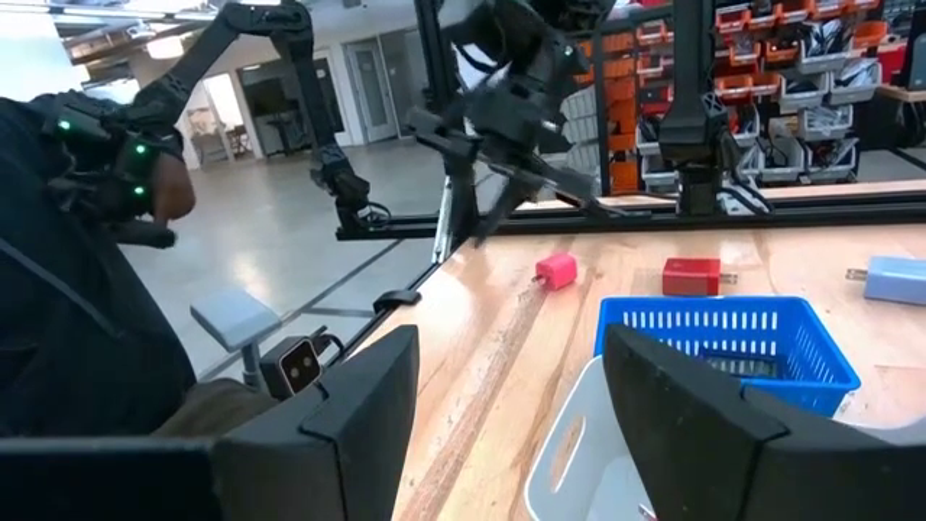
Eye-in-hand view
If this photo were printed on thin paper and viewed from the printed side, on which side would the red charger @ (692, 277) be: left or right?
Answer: right
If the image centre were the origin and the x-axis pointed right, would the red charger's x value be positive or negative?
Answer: positive
